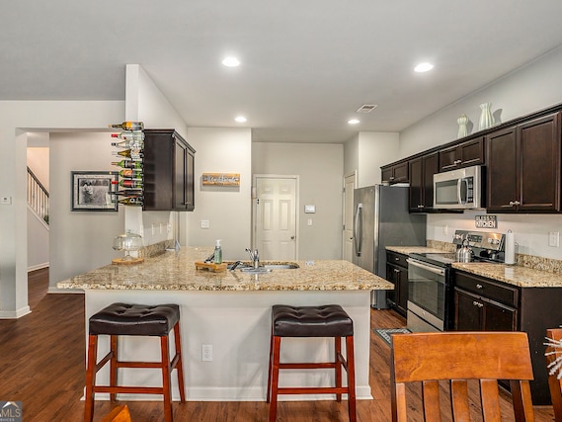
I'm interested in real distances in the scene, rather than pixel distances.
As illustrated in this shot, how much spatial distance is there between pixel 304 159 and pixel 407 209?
2.41m

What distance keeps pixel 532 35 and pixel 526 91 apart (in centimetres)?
67

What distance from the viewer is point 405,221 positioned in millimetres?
4874

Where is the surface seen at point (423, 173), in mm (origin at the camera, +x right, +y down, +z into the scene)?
(1740, -460, 4434)

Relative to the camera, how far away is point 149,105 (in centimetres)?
344

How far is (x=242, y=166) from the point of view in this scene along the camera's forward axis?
549 cm

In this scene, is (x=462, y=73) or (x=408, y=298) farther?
(x=408, y=298)

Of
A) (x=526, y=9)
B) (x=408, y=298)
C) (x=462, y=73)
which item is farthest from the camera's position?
(x=408, y=298)

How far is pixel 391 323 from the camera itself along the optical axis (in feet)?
14.0

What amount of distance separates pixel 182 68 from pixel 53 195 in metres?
3.73

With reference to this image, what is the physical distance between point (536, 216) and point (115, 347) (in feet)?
11.3

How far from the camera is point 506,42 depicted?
8.94 ft

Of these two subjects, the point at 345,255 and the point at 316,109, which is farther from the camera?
the point at 345,255

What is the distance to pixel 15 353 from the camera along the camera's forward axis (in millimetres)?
3284

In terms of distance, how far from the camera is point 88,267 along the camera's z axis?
18.2 feet

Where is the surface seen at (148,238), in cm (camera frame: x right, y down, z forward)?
(-132, 28, 356)

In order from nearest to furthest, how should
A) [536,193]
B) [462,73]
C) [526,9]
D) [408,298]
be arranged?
[526,9] < [536,193] < [462,73] < [408,298]

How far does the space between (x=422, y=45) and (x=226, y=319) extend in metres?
2.51

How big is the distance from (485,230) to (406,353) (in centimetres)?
318

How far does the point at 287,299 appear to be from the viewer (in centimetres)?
253

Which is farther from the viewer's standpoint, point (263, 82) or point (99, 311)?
point (263, 82)

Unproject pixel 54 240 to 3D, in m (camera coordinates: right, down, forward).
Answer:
(-3.53, 0.46, 5.56)

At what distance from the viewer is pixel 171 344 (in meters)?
2.49
